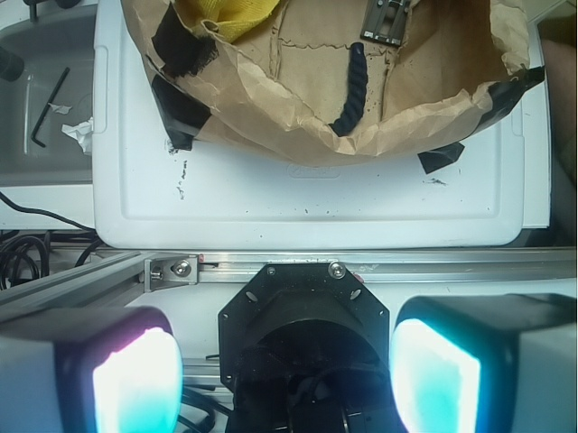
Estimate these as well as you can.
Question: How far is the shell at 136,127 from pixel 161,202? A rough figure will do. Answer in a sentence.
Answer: The camera can't see the shell from here.

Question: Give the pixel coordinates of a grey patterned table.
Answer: I don't see a grey patterned table.

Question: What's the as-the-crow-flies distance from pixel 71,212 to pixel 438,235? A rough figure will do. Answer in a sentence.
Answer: Pixel 71,212 and pixel 438,235 are 0.37 metres apart.

